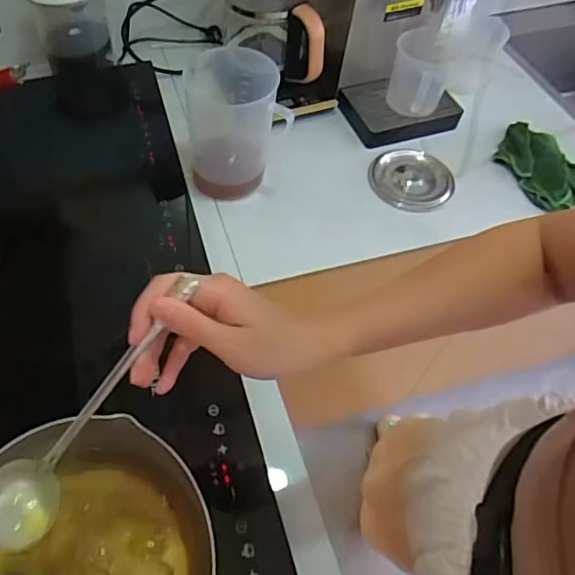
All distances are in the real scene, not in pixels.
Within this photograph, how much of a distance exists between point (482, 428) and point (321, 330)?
25.9 centimetres

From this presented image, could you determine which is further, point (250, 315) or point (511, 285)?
point (511, 285)

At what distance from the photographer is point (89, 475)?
530mm

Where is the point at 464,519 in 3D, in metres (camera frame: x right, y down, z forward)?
(0.135, 0.178, 0.487)

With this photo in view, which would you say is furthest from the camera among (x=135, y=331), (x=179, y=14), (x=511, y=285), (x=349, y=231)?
(x=179, y=14)

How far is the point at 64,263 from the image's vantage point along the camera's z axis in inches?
34.77

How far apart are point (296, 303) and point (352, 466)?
86.7 cm

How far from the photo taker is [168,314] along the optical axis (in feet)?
1.14

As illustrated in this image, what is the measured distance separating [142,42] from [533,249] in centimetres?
92.8

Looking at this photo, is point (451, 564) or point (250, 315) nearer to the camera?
point (250, 315)

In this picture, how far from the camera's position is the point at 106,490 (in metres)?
0.53

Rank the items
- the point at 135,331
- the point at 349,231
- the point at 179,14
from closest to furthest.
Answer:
the point at 135,331
the point at 349,231
the point at 179,14

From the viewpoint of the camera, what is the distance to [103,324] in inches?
35.89

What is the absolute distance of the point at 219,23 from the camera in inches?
42.74

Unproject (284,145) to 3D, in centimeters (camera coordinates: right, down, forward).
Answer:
(-0.7, -24.1, 89.9)

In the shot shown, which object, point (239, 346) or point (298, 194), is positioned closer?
point (239, 346)

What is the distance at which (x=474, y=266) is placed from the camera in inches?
17.48

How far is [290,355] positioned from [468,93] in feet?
2.84

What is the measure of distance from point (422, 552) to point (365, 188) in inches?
21.73

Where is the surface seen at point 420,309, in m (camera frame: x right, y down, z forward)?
(0.095, 0.012, 0.428)

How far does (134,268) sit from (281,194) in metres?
0.29

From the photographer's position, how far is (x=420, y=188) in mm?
925

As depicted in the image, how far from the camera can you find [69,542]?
49.9cm
